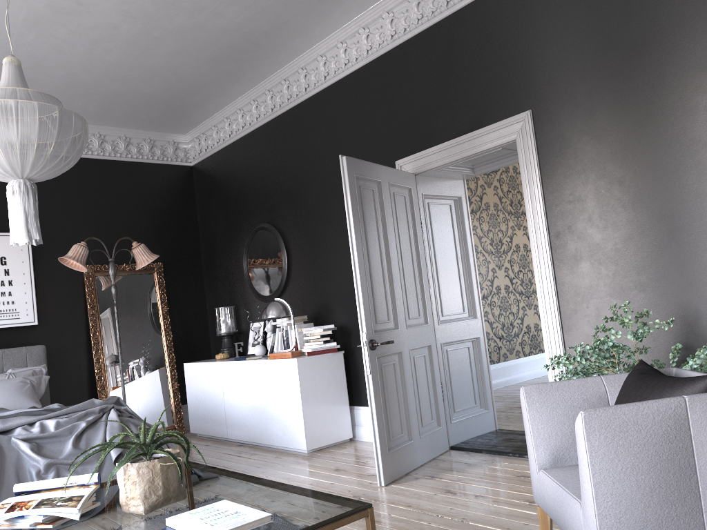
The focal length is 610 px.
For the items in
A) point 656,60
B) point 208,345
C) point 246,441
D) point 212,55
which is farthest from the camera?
point 208,345

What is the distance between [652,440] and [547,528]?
0.91 metres

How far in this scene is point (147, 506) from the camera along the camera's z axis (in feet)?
7.44

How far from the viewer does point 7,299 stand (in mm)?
6732

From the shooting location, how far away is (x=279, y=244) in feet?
22.3

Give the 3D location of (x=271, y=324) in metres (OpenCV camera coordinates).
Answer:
(-0.88, 0.51, 6.58)

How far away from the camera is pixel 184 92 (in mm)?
6846

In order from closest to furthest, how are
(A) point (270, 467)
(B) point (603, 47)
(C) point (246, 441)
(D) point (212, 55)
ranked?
(B) point (603, 47) < (A) point (270, 467) < (D) point (212, 55) < (C) point (246, 441)

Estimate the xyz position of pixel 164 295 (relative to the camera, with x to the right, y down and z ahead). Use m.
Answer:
(-2.43, 0.24, 7.88)

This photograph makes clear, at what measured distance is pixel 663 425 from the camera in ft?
6.77

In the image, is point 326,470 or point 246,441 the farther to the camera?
point 246,441

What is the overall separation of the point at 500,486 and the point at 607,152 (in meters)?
2.29

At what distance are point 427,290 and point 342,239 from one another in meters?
1.25

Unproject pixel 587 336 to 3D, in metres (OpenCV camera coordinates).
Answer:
(1.59, 0.40, 4.16)

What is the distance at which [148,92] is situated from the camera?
6.71m

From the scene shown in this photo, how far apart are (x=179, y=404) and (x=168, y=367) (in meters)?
0.48

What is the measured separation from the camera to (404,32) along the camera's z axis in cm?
527

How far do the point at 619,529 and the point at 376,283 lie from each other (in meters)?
2.77

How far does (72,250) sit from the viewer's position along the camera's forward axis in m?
6.59

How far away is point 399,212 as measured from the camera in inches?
197

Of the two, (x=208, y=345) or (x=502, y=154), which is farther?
(x=208, y=345)

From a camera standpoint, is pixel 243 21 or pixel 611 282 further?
pixel 243 21

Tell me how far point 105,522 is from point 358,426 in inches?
153
